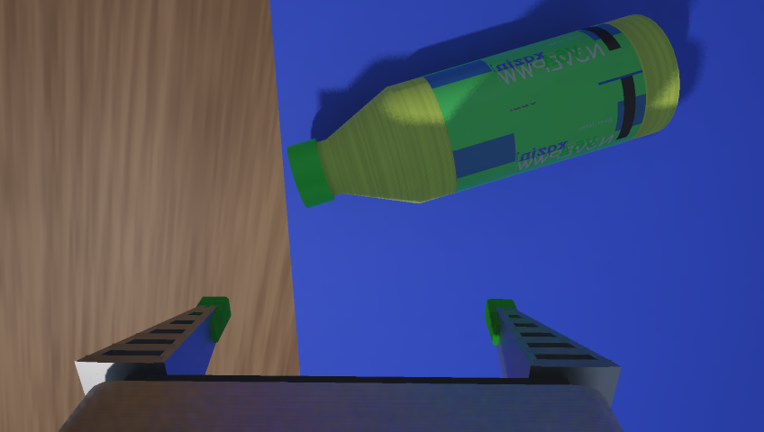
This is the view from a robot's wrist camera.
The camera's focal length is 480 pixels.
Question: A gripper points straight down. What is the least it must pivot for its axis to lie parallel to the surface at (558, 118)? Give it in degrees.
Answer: 90°

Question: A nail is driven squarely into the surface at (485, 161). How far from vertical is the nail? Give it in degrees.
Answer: 21°

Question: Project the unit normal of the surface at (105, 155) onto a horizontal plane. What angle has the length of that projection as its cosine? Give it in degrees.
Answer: 90°

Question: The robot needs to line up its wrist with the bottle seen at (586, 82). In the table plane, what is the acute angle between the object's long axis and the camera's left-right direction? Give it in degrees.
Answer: 15°

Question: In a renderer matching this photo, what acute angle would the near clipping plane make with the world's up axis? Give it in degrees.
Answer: 68°

